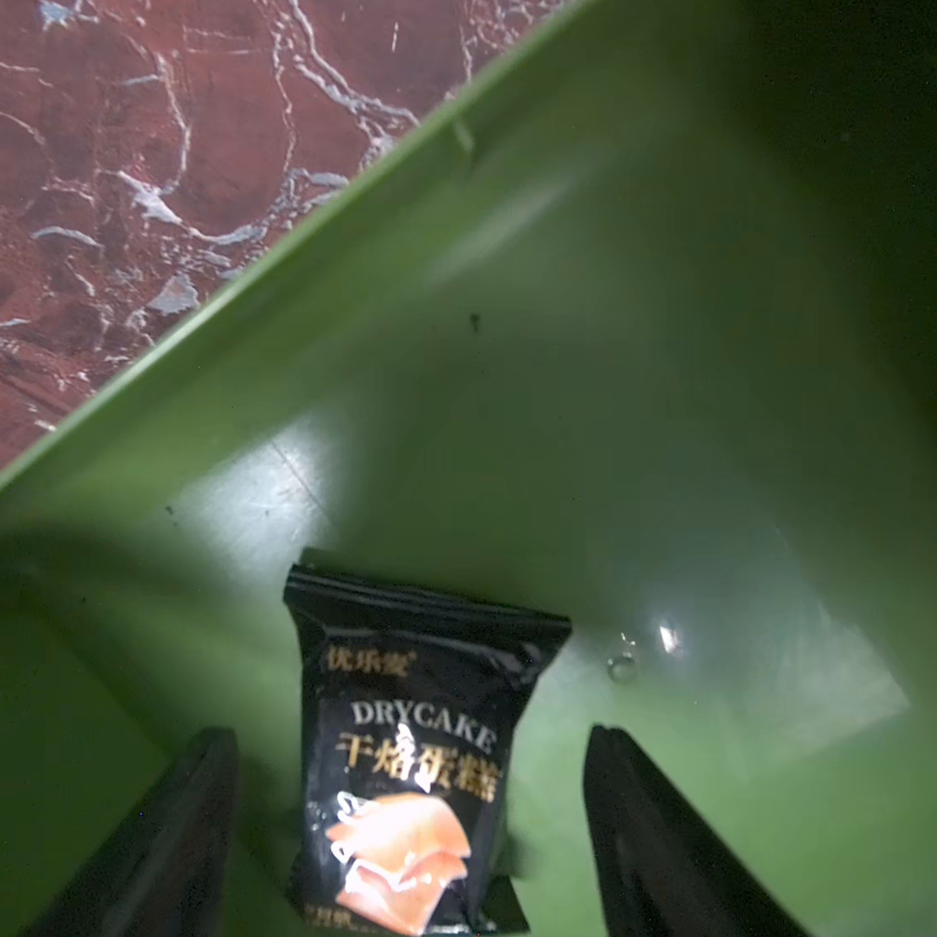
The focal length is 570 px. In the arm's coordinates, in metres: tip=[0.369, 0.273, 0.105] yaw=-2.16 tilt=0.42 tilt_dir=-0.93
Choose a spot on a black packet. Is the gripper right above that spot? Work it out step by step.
Black packet: pixel (426, 663)
Where the gripper would land: (402, 712)
Offset right in the image: about 0.004 m
Offset up in the image: about 0.008 m
Image right, in the arm's axes = (cos(yaw), sin(yaw)) = (cos(-2.16), sin(-2.16)) = (-0.556, -0.831)
Image up, in the arm's axes = (-sin(yaw), cos(yaw)) = (0.831, -0.556)
Move = offset right * image right + offset up * image up = 0.004 * (-0.556, -0.831) + 0.008 * (0.831, -0.556) = (0.004, -0.008) m
Target = tip + move = (0.369, 0.273) + (0.004, -0.008) = (0.373, 0.265) m
Distance to move = sqrt(0.004^2 + (-0.008)^2) = 0.009 m
Lined up (within 0.02 m)? 0.009 < 0.02, so yes
